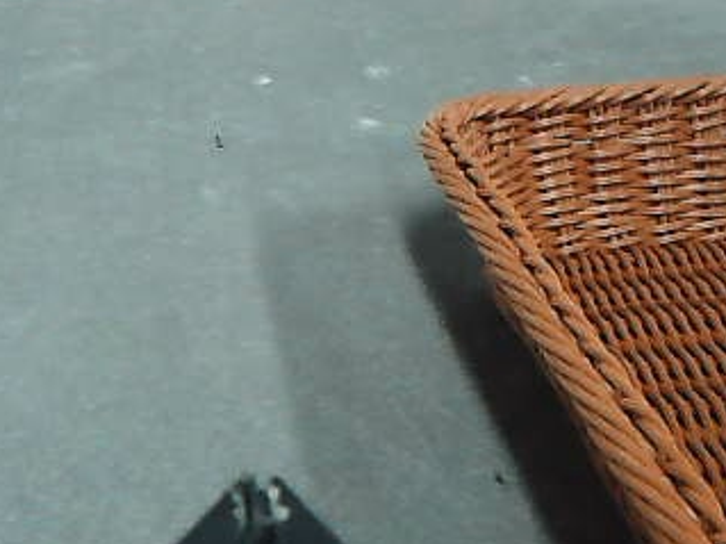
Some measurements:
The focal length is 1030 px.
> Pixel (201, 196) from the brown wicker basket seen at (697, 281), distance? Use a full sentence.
The estimated distance from the brown wicker basket seen at (697, 281) to pixel (201, 196) is 0.205m.
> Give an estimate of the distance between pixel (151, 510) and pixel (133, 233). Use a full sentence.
The distance from pixel (151, 510) to pixel (133, 233) is 0.164m.
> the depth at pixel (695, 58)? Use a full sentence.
The range from the camera to pixel (695, 58) is 0.604m.
